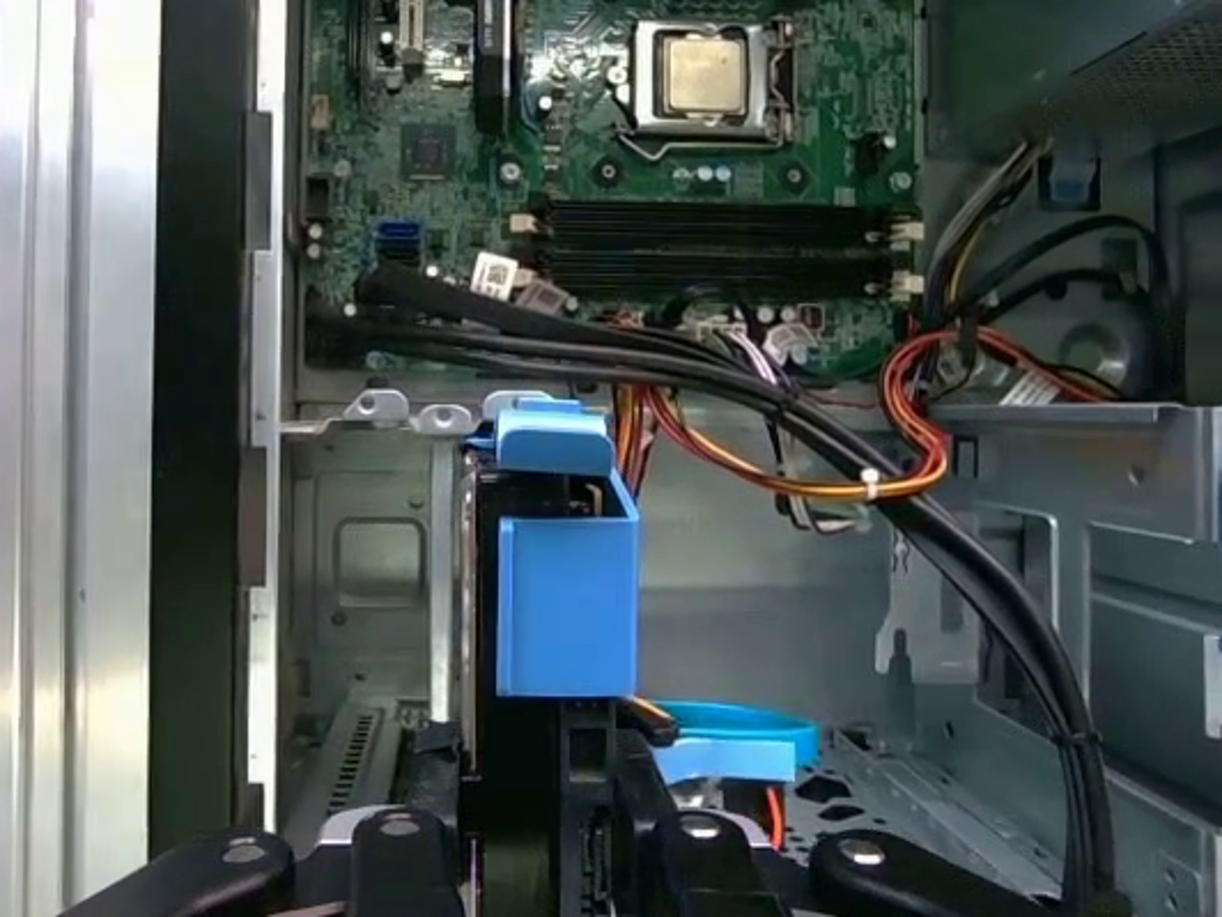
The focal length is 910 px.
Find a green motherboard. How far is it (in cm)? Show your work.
Pixel: (612, 63)
Endpoints: (308, 104), (917, 104)
Size in pixels = 917 - 308 = 609 px
Real size ≈ 24.4 cm
Distance from the camera = focal length × real size / size in pixels = 910 × 24.4 / 609 = 36.5 cm
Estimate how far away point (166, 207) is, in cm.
19.9
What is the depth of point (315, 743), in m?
0.344
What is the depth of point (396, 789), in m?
0.288
